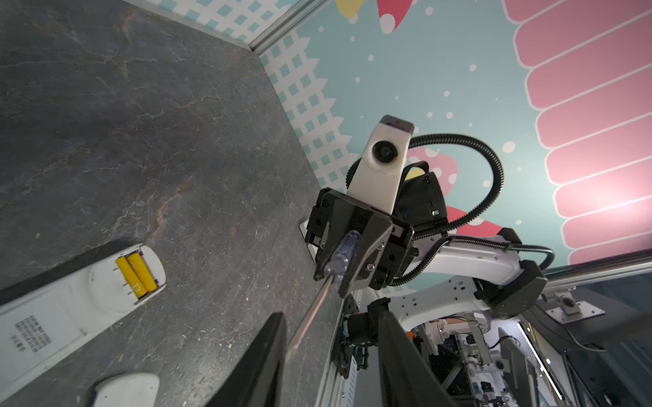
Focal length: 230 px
How far is the surface at 210,90 from me, looking through this camera? (Unit: cm) Use a full sentence.
From the look of it, the surface at 210,90 is 45.4 cm from the camera.
Range to the surface at 390,319? (Unit: cm) Use a full sentence.
The range from the camera to the surface at 390,319 is 8.6 cm.
distance camera the surface at 65,70
(Unit: cm) Use a full sentence.
Looking through the camera, the surface at 65,70 is about 25.5 cm away.
How far off is the surface at 291,126 from whoever took this picture? (Unit: cm) Use a full sentence.
The range from the camera to the surface at 291,126 is 73.1 cm.
